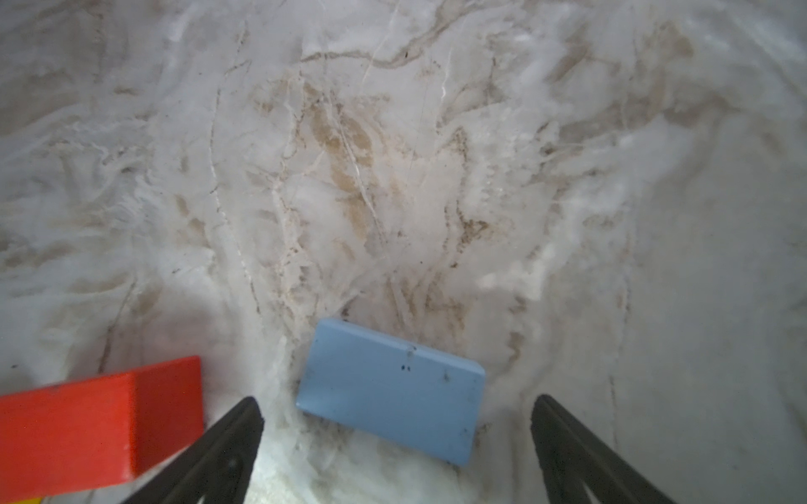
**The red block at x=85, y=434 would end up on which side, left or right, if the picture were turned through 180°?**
right

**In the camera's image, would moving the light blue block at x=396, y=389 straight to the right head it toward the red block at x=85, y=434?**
no

